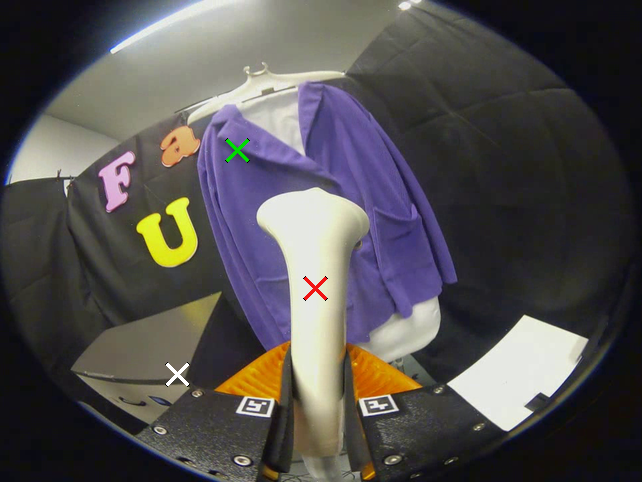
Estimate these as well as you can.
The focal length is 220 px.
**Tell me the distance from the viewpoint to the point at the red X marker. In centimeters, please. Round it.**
Roughly 13 cm

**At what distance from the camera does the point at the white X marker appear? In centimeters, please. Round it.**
Roughly 18 cm

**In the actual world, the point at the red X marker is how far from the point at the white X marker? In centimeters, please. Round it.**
Roughly 25 cm

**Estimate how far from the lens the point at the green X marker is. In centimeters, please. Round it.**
Roughly 35 cm

